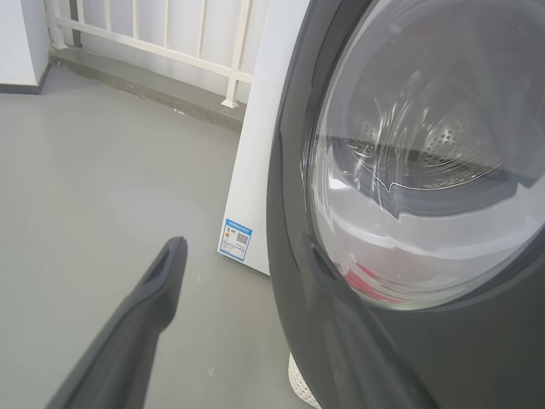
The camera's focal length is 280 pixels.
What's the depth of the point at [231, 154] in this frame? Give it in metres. 1.122
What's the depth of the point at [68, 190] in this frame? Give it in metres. 0.733
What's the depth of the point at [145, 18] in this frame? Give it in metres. 1.259
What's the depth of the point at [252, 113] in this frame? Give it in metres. 0.478
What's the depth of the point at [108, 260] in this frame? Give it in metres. 0.605
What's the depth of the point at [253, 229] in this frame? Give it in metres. 0.609
